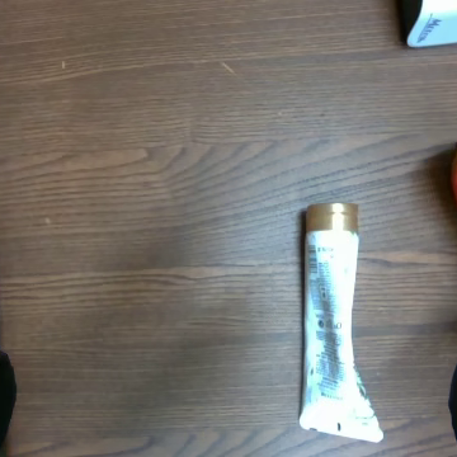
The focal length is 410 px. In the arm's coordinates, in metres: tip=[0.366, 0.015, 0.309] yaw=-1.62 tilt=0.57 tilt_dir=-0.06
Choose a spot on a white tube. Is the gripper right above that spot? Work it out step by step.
White tube: pixel (335, 406)
Where the gripper would land: (222, 299)
Gap right in the picture ≈ 0.101 m
Gap up in the picture ≈ -0.091 m
Picture right, in the arm's axes = (cos(yaw), sin(yaw)) = (cos(-1.62), sin(-1.62)) = (-0.049, -0.999)
Picture up, in the arm's axes = (-sin(yaw), cos(yaw)) = (0.999, -0.049)
Move = gap right × picture right + gap up × picture up = 0.101 × (-0.049, -0.999) + (-0.091) × (0.999, -0.049) = (-0.096, -0.096) m
Target = tip + move = (0.366, 0.015) + (-0.096, -0.096) = (0.270, -0.081) m
Distance to move = √((-0.096)² + (-0.096)²) = 0.136 m
Lined up (within 0.02 m)? 0.136 ≥ 0.02, so no
